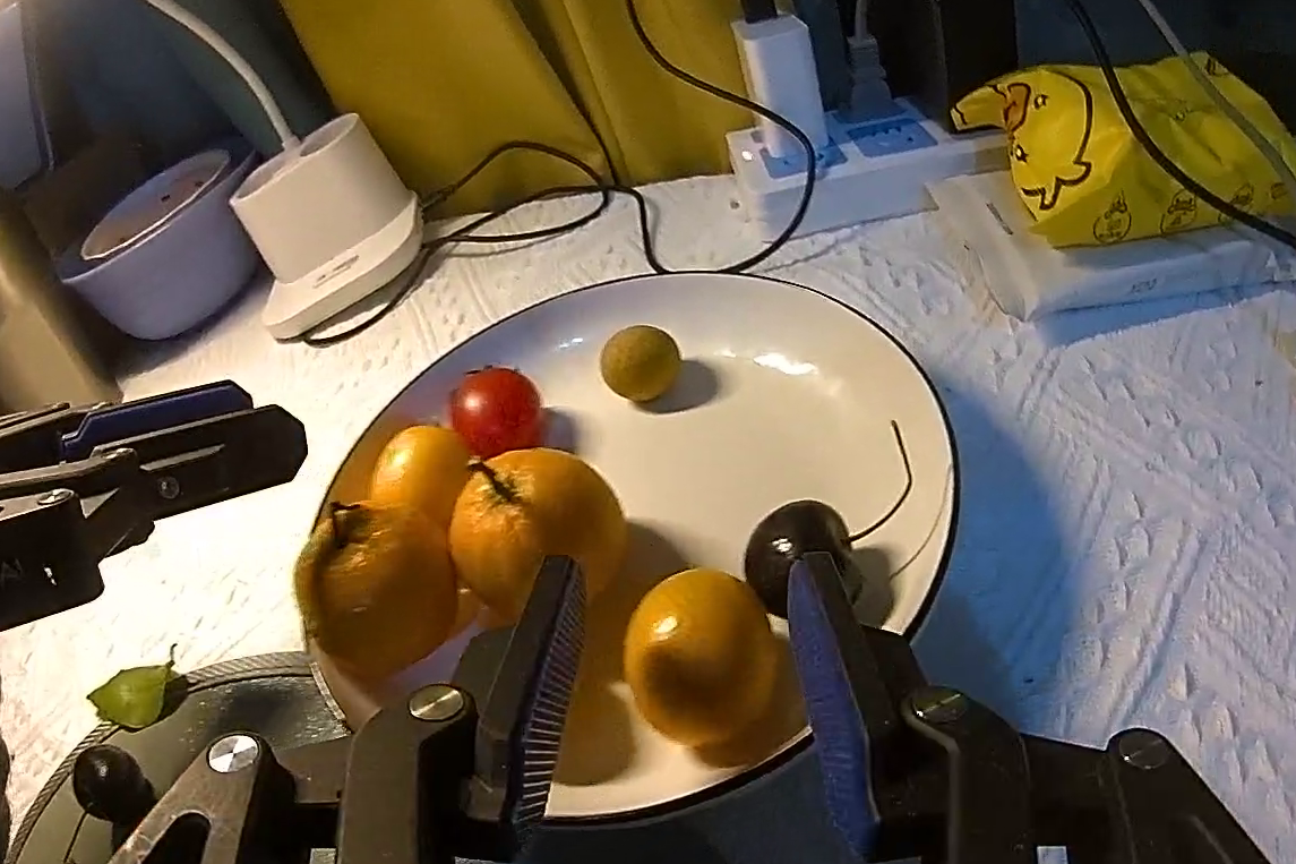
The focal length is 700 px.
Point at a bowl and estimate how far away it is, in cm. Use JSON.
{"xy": [164, 262], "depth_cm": 30.5}
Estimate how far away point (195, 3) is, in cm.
25.6
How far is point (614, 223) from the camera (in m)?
0.335
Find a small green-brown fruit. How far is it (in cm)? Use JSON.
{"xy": [640, 364], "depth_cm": 21.6}
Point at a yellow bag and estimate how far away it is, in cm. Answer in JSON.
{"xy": [1138, 160], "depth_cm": 17.9}
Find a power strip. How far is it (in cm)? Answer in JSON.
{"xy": [843, 160], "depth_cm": 27.6}
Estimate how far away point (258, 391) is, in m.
0.298
